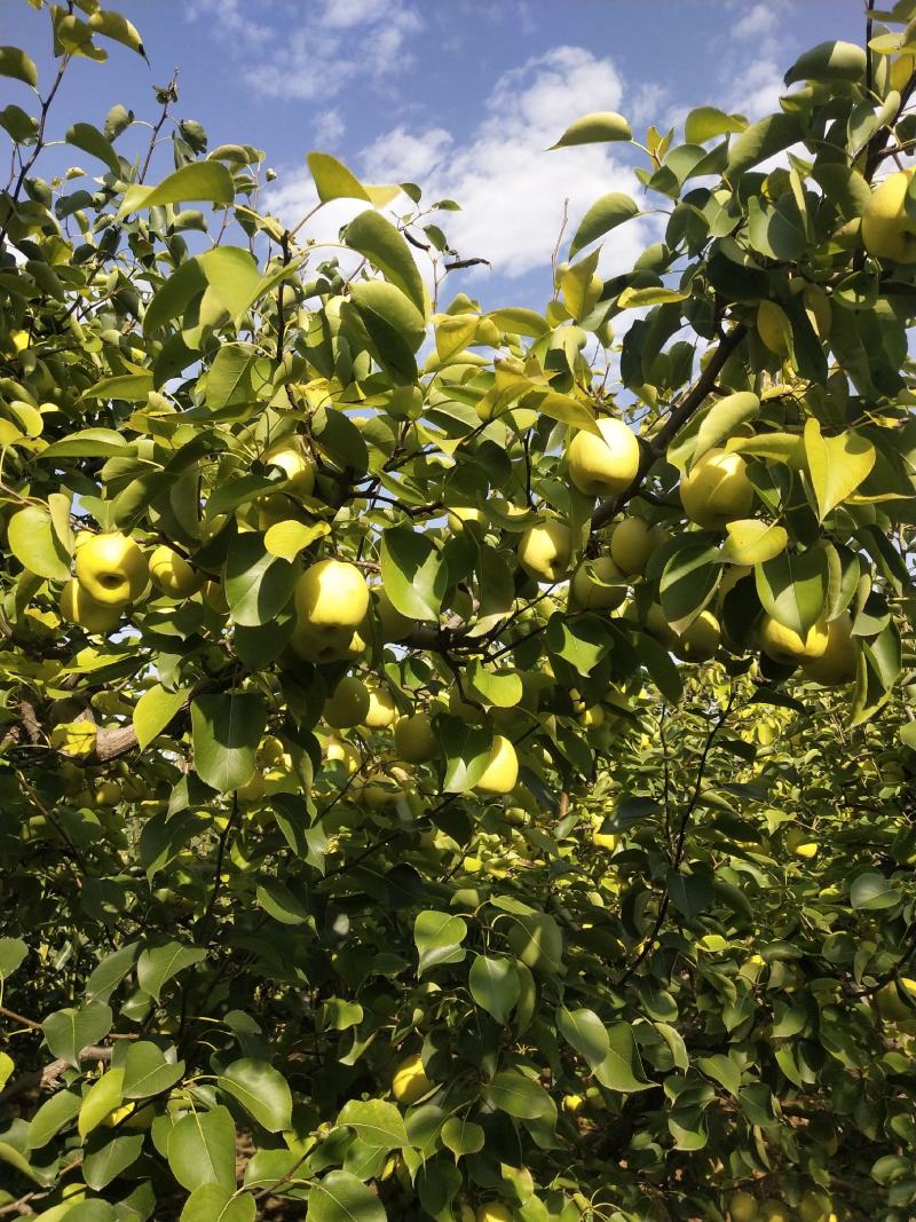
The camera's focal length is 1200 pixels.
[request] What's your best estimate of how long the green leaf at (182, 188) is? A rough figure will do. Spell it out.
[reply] nine centimetres
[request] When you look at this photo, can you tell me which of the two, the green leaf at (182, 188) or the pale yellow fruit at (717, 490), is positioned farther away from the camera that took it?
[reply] the pale yellow fruit
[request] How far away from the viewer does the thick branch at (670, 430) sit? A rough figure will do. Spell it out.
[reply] one hundred twenty-seven centimetres
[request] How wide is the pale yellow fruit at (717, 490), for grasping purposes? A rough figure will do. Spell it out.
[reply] seven centimetres
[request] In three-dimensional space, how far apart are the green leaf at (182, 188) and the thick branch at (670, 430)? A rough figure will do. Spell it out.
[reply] fifty-six centimetres
